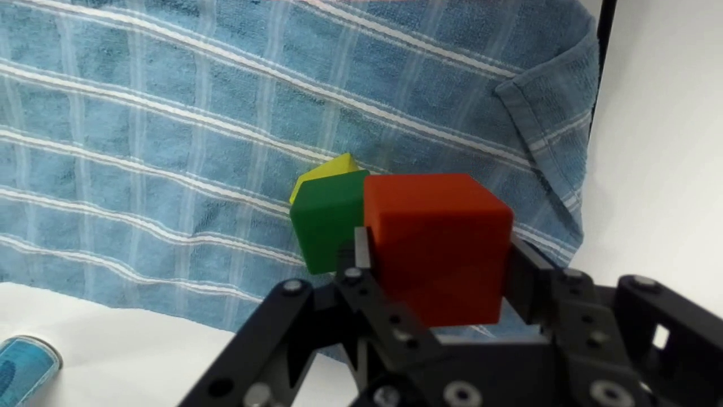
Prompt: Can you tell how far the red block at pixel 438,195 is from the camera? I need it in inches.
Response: It's 6.1 inches away.

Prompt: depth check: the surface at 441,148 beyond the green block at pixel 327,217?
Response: Yes

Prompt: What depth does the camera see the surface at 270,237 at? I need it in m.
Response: The surface at 270,237 sits about 0.357 meters away.

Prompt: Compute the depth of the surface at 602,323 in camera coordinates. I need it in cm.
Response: Maybe 9.1 centimeters.

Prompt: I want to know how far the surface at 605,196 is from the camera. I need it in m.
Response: It's 0.326 meters away.

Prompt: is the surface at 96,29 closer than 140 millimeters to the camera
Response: No

